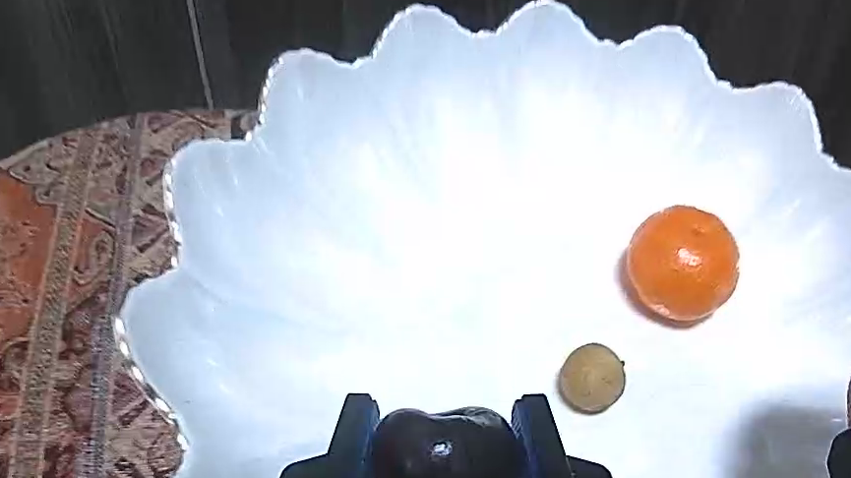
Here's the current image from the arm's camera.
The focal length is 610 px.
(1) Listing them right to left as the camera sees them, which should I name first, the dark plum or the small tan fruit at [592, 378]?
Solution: The small tan fruit.
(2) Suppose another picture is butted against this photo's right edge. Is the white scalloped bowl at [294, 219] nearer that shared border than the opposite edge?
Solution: No.
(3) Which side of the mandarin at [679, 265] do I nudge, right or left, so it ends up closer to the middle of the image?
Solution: Right.
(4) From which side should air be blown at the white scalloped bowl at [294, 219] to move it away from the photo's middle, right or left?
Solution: Right.
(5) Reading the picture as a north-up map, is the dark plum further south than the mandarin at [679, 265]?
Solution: Yes.
